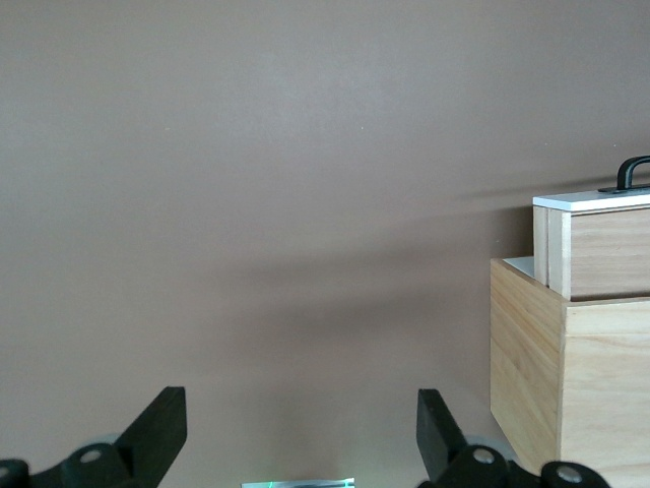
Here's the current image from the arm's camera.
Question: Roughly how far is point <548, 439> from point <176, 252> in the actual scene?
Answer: A string stretched from point <548, 439> to point <176, 252> would measure 53.5 centimeters.

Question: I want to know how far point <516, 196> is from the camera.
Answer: Relative to the camera, point <516, 196> sits at a depth of 56.1 centimeters.

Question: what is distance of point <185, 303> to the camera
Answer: Seen from the camera, point <185, 303> lies at a depth of 59.9 centimeters.

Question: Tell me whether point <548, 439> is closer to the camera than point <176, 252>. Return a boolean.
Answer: True

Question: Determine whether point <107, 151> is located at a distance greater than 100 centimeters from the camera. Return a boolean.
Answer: False

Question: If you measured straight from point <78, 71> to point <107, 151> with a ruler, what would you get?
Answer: Between point <78, 71> and point <107, 151>, the distance is 11.0 centimeters.

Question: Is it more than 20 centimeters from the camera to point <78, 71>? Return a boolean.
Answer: True

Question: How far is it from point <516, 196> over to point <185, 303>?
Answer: Measured in 3D, the distance from point <516, 196> to point <185, 303> is 51.4 centimeters.

